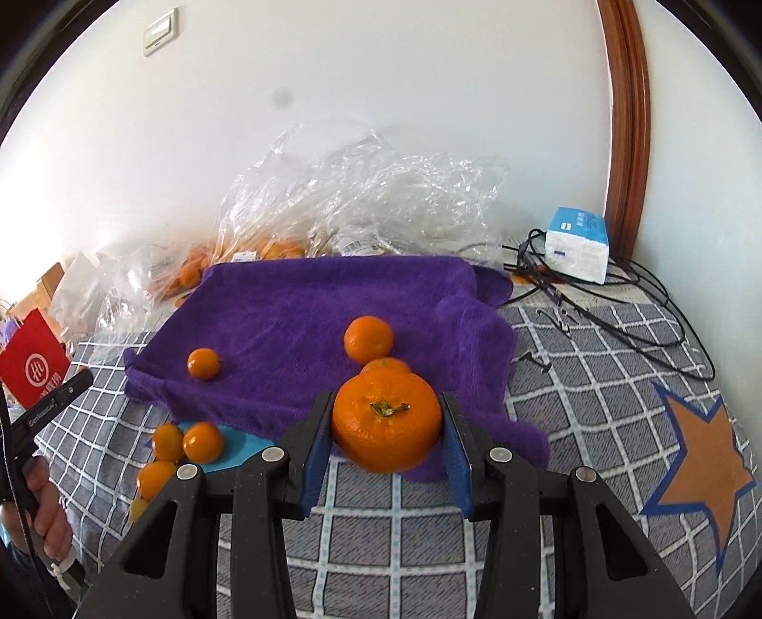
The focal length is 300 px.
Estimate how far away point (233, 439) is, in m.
0.201
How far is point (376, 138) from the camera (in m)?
0.374
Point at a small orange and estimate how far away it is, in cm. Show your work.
Position in the image: (369, 338)
Opposite edges: (344, 348), (391, 329)
Span in pixels = sqrt((391 - 344)^2 + (348 - 329)^2) = 51 px
True span: about 4.0 cm
Depth = focal length * true span / span in pixels = 300 * 4.0 / 51 = 23.5 cm
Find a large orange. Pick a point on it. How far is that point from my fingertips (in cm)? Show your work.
Where the fingertips would meet: pixel (389, 405), depth: about 12.9 cm
Large orange: pixel (387, 413), depth: about 9.3 cm
Forward = object depth - fingertip depth = 9.3 - 12.9 = -3.6 cm
Right of the fingertips: about -0.1 cm
Down from the fingertips: about -0.8 cm
Distance = sqrt(forward^2 + right^2 + down^2) = sqrt((-3.6)^2 + (-0.1)^2 + (-0.8)^2) = 3.7 cm
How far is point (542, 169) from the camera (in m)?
0.388
